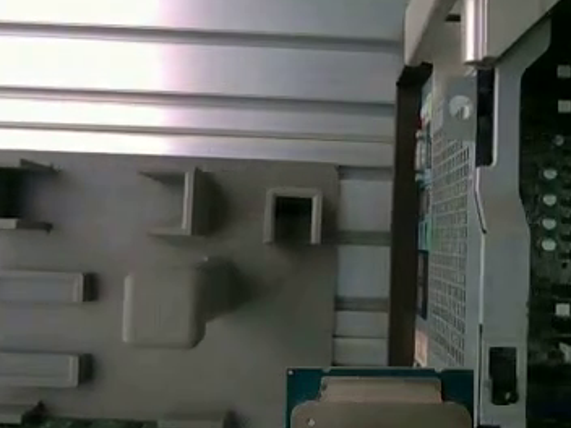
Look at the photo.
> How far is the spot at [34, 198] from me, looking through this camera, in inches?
Roughly 15.5 inches
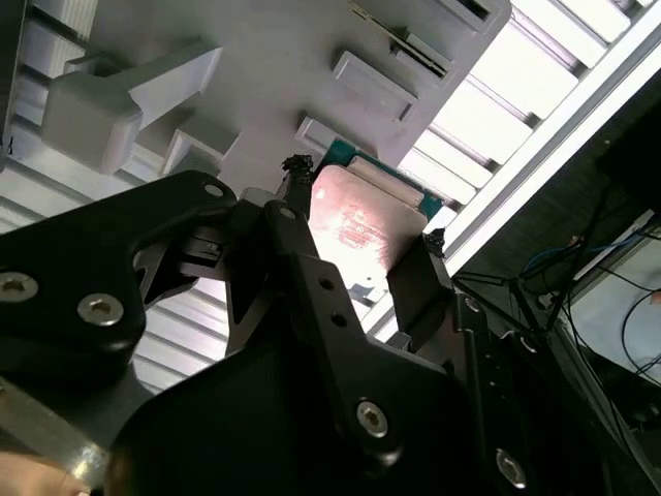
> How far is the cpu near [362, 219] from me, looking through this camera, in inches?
Roughly 5.7 inches
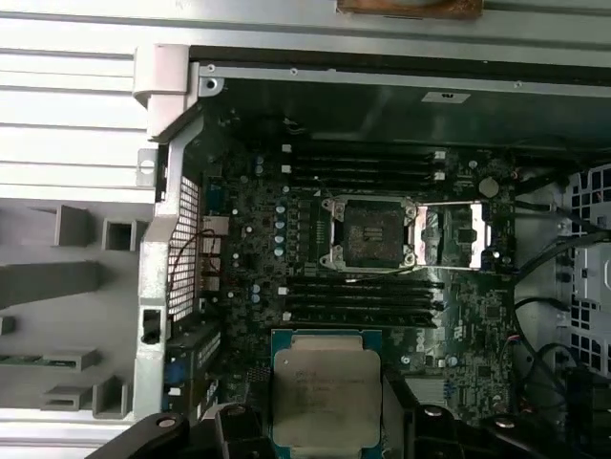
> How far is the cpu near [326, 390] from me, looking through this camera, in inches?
Roughly 5.9 inches
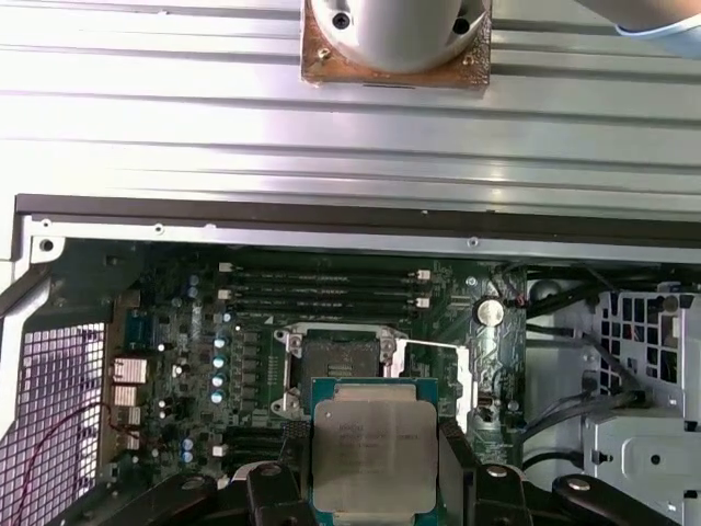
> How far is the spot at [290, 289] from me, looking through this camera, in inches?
Roughly 13.2 inches
